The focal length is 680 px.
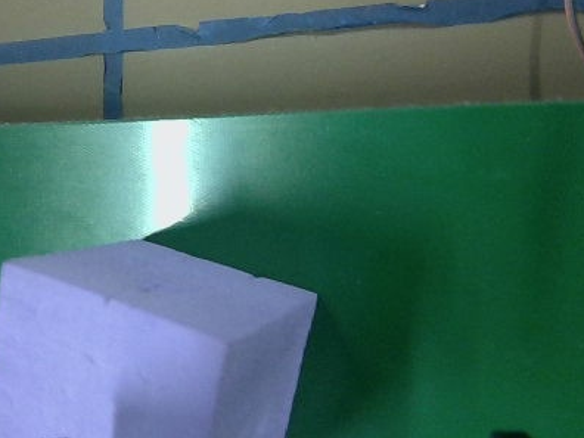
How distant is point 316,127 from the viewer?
189 millimetres

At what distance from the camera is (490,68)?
23.9 centimetres

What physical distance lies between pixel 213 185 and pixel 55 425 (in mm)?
80

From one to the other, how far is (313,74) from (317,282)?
0.326 feet

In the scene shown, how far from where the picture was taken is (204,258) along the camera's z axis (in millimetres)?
203

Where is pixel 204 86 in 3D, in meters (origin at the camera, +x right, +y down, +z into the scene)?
(-0.036, -0.054, 0.275)

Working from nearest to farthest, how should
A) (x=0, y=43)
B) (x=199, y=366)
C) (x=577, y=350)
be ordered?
(x=199, y=366), (x=577, y=350), (x=0, y=43)

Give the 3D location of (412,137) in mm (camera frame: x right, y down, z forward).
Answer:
(31, -21, 180)

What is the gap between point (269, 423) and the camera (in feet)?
0.589

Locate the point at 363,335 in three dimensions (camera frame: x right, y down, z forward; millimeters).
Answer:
(19, 32, 188)

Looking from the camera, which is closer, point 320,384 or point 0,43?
point 320,384

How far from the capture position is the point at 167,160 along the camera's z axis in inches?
8.08

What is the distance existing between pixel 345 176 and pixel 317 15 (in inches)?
3.79

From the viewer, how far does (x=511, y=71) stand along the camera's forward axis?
9.33 inches

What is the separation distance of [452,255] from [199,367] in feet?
0.241

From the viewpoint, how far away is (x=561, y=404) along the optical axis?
0.173 m

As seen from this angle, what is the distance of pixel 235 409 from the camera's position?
154mm

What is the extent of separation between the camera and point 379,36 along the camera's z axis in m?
0.251

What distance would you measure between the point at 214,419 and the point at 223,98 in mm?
158

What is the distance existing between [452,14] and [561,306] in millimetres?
116

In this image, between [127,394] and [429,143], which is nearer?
[127,394]

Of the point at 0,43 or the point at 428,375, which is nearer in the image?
the point at 428,375

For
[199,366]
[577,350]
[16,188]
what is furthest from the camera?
[16,188]
